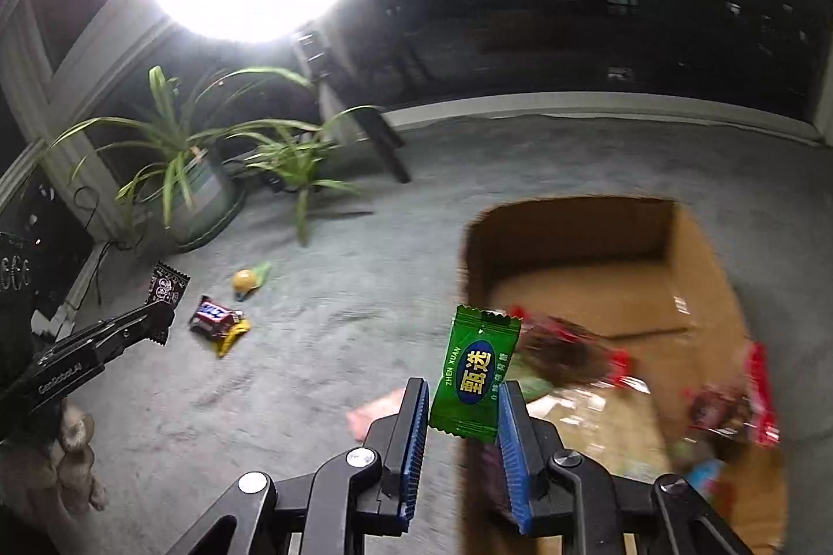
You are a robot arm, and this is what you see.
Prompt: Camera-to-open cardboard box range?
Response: 266 millimetres.

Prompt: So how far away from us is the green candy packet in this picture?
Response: 124 millimetres.

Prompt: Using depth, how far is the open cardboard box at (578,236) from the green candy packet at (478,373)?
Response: 184 millimetres.

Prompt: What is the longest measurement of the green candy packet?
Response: 48 millimetres.

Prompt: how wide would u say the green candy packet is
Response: 22 millimetres.

